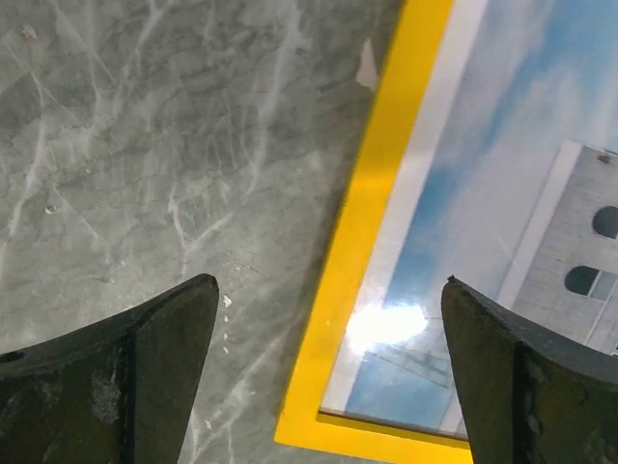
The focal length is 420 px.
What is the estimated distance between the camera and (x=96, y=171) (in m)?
0.188

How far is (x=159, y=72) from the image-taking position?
0.180 metres

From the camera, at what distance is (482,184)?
0.223 m

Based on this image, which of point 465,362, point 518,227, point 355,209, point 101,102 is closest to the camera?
point 465,362

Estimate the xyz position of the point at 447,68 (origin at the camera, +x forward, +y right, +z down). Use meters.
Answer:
(0.195, 0.067, -0.079)

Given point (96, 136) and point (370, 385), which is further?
point (370, 385)

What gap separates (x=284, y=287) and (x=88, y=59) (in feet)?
0.446

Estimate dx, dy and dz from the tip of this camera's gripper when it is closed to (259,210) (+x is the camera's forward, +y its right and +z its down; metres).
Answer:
(0.061, -0.031, -0.029)

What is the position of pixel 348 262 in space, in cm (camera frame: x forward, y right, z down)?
(21.8, 2.1, 1.6)

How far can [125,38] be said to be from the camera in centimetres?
17.4

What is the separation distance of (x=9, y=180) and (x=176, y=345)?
12.2cm

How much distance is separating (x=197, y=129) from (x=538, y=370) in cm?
16.6

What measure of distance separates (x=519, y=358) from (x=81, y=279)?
0.633 ft

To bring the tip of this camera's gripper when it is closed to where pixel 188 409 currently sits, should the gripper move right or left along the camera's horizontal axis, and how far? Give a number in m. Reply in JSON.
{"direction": "left", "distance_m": 0.043}

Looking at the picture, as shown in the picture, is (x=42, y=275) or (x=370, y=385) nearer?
(x=42, y=275)

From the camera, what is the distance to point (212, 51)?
0.182 metres

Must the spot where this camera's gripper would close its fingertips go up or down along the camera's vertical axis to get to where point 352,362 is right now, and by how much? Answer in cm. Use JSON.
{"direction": "down", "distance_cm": 6.0}

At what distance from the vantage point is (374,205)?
210mm

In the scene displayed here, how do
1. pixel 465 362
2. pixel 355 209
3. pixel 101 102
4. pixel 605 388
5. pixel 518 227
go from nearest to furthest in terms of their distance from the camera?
1. pixel 605 388
2. pixel 465 362
3. pixel 101 102
4. pixel 355 209
5. pixel 518 227

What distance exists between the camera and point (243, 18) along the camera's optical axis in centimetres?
18.0

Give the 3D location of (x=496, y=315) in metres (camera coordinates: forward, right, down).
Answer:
(0.101, 0.048, 0.021)

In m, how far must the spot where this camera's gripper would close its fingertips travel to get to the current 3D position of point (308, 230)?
0.074

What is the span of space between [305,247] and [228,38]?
106 mm

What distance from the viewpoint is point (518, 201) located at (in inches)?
9.14

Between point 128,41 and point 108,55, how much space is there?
0.39 inches

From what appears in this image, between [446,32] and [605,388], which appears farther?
[446,32]

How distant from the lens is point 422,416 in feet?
0.905
